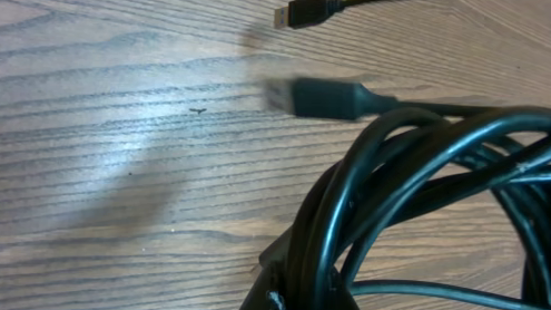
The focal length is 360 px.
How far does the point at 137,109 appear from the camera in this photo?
0.225 metres

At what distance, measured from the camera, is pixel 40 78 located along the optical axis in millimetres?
204

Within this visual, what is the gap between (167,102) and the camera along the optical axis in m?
0.233

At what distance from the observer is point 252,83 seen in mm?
260

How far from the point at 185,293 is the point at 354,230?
0.178 meters

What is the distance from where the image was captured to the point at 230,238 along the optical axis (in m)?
0.248

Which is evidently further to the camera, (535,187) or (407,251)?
(407,251)

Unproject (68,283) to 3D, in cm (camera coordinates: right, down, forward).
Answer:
(-11.2, 7.0, 20.6)

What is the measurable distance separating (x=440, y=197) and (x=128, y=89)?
19.2 centimetres

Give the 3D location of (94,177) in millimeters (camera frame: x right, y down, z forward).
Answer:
(-102, 13, 213)

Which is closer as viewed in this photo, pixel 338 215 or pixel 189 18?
pixel 338 215

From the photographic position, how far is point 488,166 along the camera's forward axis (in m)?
0.091

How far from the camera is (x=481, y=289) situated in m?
0.372

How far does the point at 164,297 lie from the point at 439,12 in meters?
0.359

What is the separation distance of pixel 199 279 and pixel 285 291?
172 mm

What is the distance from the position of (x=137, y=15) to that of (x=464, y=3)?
34.1cm

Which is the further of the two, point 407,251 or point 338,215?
point 407,251

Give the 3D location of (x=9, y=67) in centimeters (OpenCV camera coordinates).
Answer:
(-13.7, -4.5, 19.8)

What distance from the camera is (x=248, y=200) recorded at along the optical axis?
0.255 m

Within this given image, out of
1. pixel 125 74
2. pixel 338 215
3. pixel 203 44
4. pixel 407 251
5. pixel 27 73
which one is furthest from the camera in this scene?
pixel 407 251

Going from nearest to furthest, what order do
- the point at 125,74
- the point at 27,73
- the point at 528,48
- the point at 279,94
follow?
the point at 27,73 → the point at 125,74 → the point at 279,94 → the point at 528,48

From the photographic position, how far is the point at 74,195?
209 mm

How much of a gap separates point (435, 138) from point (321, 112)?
0.193m
